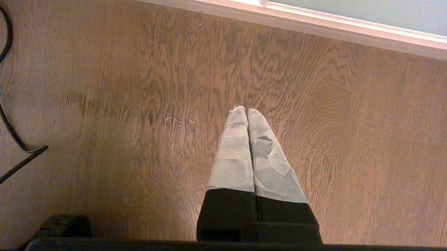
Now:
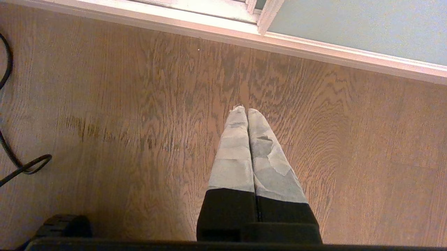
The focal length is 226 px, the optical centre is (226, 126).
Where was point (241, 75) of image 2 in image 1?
[243, 50]
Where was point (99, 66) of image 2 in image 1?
[99, 40]
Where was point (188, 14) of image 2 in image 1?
out of view
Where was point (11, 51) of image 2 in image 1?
[10, 25]
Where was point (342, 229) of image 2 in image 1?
[344, 207]
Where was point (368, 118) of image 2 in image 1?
[370, 94]
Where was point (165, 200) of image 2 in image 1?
[166, 176]
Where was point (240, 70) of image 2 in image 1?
[241, 45]
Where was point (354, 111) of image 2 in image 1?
[357, 86]
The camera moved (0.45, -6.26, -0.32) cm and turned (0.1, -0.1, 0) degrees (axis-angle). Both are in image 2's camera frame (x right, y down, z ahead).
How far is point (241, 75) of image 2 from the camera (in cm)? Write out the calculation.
Same point in image 1: (243, 50)
Lens distortion: small
Corrected for the turn = (243, 50) rotated by (-0.1, 0.1, 0) degrees = (243, 50)
Parallax in y = 50 - 75 = -25 px
Pixels from centre = 50 - 126 = -76 px
Depth = (focal length * move down - pixels from centre * move ahead) / parallax = (226 * (-6.26) - (-76) * (-0.32)) / (-25) = (-1414.76 - 24.32) / (-25) = -1439.08 / (-25) = 57.6 cm
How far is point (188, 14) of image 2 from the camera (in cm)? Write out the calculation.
Same point in image 1: out of view, so can't triangulate
Depth ~ 48.6 cm
